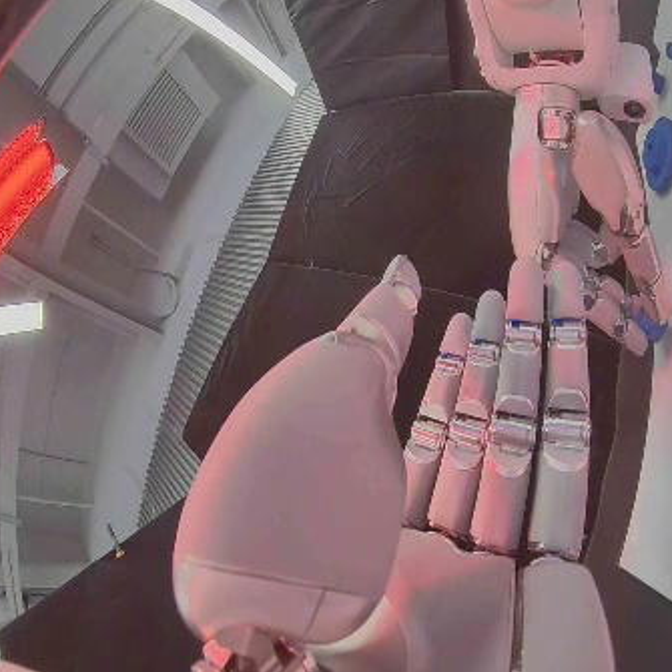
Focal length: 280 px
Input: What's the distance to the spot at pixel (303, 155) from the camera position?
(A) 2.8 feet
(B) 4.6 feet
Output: (B) 4.6 feet
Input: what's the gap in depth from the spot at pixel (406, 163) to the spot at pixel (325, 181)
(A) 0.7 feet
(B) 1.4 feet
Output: (A) 0.7 feet
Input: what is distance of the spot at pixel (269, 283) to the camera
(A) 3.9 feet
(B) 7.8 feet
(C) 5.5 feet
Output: (A) 3.9 feet
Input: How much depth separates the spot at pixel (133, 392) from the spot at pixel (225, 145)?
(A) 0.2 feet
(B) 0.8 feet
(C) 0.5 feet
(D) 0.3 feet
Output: (B) 0.8 feet
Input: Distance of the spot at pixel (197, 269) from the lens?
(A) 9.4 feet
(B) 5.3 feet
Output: (B) 5.3 feet
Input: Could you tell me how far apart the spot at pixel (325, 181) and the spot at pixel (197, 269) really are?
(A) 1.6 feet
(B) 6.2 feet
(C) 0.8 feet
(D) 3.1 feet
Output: (D) 3.1 feet
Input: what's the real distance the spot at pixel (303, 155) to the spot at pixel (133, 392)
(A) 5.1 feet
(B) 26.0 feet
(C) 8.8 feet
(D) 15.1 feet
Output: (A) 5.1 feet
